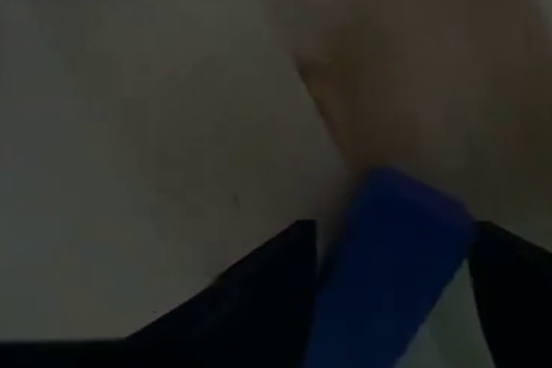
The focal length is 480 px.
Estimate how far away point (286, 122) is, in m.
0.104
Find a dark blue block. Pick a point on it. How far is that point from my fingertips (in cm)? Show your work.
Where the fingertips would meet: at (396, 237), depth ≈ 10.9 cm
Dark blue block: at (395, 249), depth ≈ 9.7 cm
Forward = object depth − fingertip depth = 9.7 − 10.9 = -1.2 cm
Right of the fingertips ≈ -0.1 cm
Down from the fingertips ≈ 0.1 cm
Distance = √(forward² + right² + down²) = √((-1.2)² + (-0.1)² + 0.1²) = 1.2 cm
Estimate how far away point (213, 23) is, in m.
0.099
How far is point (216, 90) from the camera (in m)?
0.103
